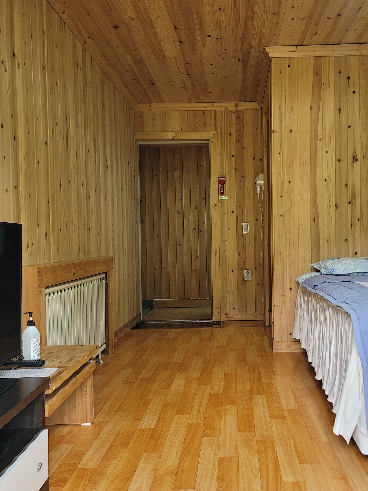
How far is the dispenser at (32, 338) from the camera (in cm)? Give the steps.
Opposite edges: (30, 311), (31, 360)
Actual span ≈ 22.3 cm
Apparent span = √((31 − 30)² + (360 − 311)²) = 49 px
Focal length ≈ 470 px
Distance = focal length × actual span / apparent span = 470 × 22.3 / 49 = 213.9 cm
